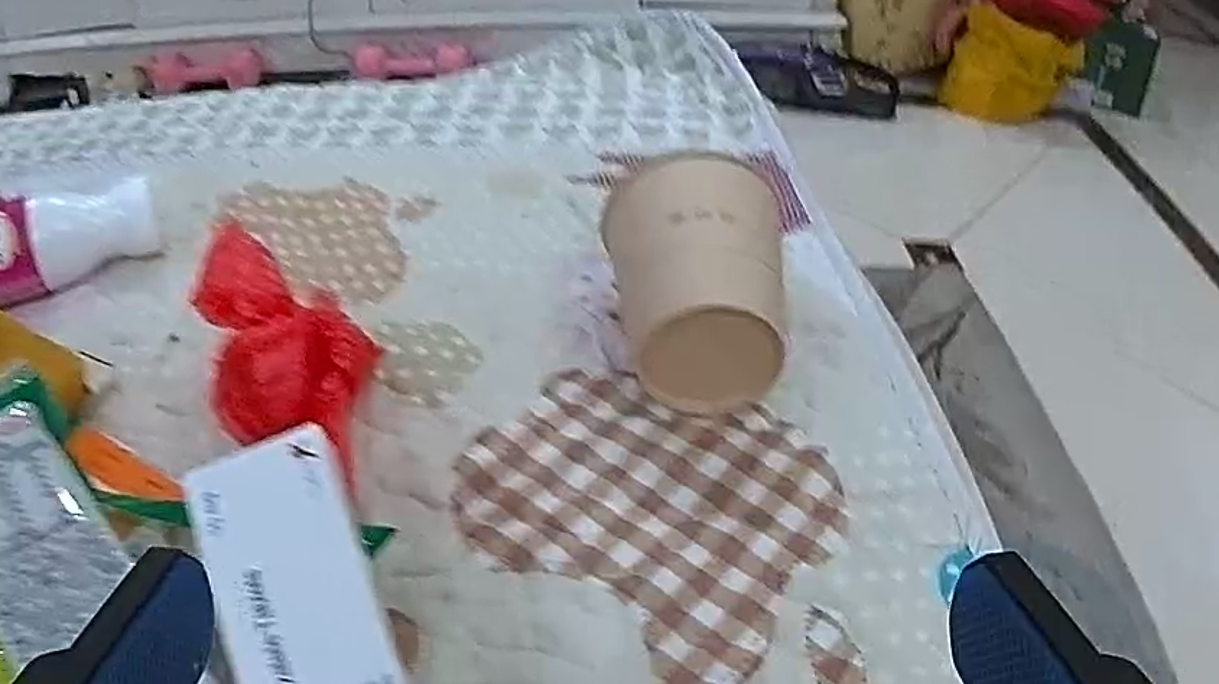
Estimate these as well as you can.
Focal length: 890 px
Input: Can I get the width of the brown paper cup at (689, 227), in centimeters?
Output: 6.3
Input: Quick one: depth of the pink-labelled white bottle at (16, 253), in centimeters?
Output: 37.4
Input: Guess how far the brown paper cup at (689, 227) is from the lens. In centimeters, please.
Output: 32.6
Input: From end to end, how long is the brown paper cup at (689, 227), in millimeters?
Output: 101
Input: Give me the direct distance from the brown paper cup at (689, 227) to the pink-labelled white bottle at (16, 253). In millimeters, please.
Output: 316
